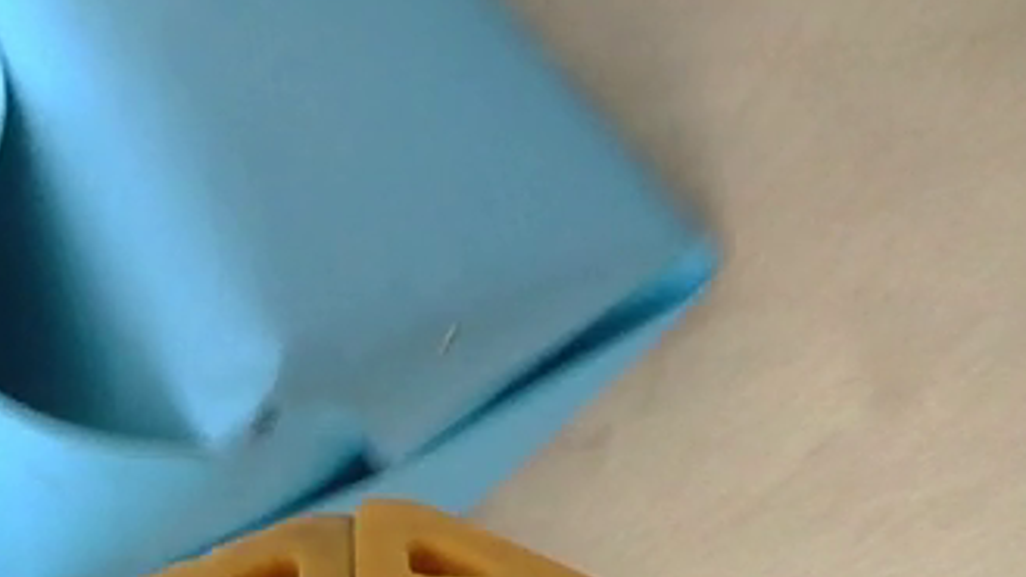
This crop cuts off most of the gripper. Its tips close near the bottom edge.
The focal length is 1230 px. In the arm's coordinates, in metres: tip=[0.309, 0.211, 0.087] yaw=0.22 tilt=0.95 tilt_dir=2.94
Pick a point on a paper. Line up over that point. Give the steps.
Paper: at (179, 216)
Going straight down, the gripper lands at: (892, 365)
Error right in the image ≈ -0.042 m
Error up in the image ≈ 0.020 m
Image right, in the arm's axes = (cos(yaw), sin(yaw)) = (cos(0.22), sin(0.22)) = (0.976, 0.218)
Image up, in the arm's axes = (-sin(yaw), cos(yaw)) = (-0.218, 0.976)
Move = error right × image right + error up × image up = -0.042 × (0.976, 0.218) + 0.020 × (-0.218, 0.976) = (-0.045, 0.010) m
Goal = tip + move = (0.309, 0.211) + (-0.045, 0.010) = (0.264, 0.221) m
Distance to move = √((-0.045)² + 0.010²) = 0.046 m
Lined up before the move (within 0.02 m)? 0.046 ≥ 0.02, so no
